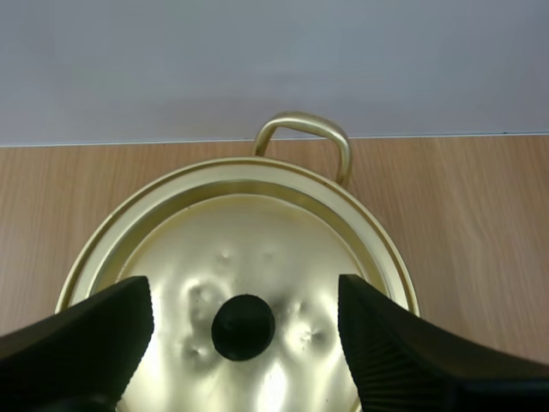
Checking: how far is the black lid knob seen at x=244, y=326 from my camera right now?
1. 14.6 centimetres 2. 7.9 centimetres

1. 14.6 centimetres

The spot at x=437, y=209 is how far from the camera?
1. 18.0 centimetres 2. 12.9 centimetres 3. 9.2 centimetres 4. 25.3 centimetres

4. 25.3 centimetres

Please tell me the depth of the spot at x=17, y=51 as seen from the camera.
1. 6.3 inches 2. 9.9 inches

1. 6.3 inches

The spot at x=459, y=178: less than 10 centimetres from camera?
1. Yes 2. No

2. No

